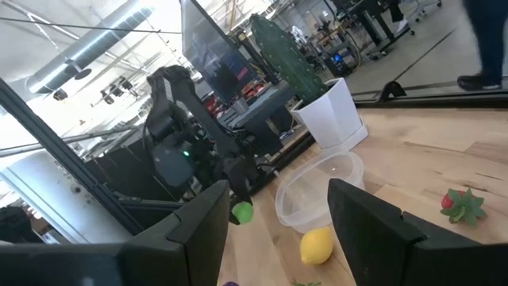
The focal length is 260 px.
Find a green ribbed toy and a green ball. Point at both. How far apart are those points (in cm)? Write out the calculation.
Green ribbed toy: at (282, 55), depth ≈ 55.8 cm
Green ball: at (242, 210), depth ≈ 55.5 cm
Offset in the image plane ≈ 34.8 cm
Depth offset = 55.8 - 55.5 = 0.3 cm
Straight-line distance = √(offset in the image plane² + depth offset²) = √(34.8² + 0.3²) = 34.8 cm
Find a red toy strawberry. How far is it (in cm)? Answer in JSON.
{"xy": [461, 205], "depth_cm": 26.2}
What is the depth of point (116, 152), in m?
4.856
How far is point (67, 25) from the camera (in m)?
3.418
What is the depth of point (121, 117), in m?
4.787
